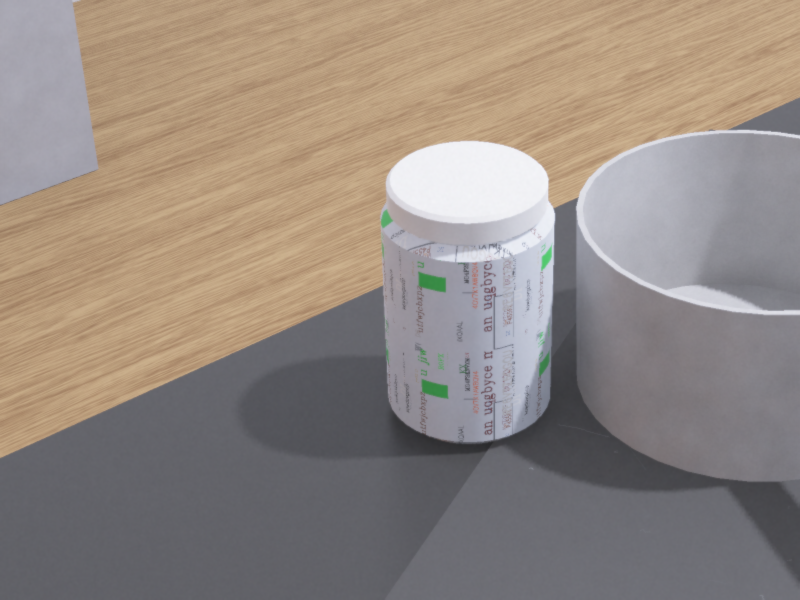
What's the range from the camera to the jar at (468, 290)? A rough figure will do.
2 ft
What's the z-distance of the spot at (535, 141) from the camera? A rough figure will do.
9 ft
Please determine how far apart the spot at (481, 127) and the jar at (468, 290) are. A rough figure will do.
7 ft
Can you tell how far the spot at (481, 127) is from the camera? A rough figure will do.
9 ft
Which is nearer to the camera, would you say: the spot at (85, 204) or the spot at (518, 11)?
The spot at (85, 204)
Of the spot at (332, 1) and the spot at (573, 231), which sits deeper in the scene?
The spot at (332, 1)
